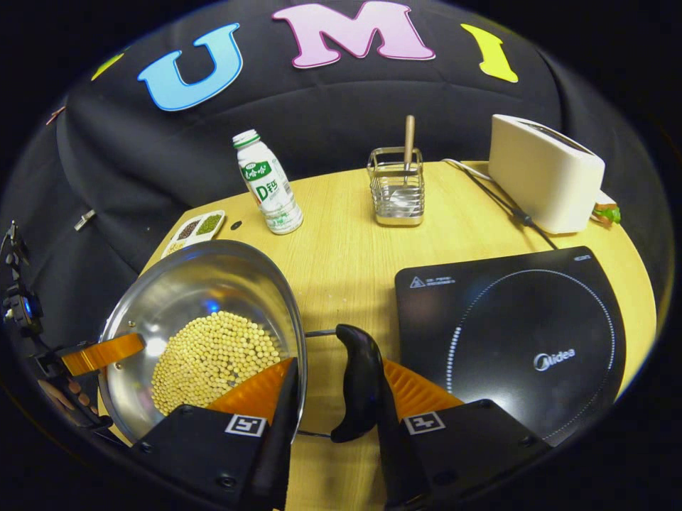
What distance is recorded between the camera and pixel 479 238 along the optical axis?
283 mm

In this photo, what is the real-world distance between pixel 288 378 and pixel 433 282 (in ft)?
0.52

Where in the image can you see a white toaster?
(543, 174)

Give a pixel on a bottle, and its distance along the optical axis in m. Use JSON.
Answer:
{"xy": [268, 183], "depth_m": 0.309}

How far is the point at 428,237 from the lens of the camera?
1.004ft

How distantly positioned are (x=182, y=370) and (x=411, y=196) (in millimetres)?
377

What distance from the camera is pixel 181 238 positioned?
0.45 metres

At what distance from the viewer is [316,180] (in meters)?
0.50

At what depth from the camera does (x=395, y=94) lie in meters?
0.43

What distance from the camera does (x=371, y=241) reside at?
32.5 centimetres

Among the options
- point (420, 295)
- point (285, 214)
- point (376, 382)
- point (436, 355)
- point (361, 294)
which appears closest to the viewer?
point (376, 382)

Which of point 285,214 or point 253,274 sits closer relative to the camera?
point 253,274

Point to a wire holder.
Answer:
(396, 186)

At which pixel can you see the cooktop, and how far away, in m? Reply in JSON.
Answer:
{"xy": [515, 333], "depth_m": 0.139}

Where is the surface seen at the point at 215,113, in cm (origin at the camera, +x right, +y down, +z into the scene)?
(-33.3, -44.2, 43.2)

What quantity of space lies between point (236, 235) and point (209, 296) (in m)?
0.23

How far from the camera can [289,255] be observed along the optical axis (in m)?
0.34

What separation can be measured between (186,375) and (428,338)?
24.3cm

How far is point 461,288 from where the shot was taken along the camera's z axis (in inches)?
7.36

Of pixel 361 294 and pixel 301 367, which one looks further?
pixel 361 294

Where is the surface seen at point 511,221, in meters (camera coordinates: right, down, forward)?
(0.276, -0.064, 0.288)
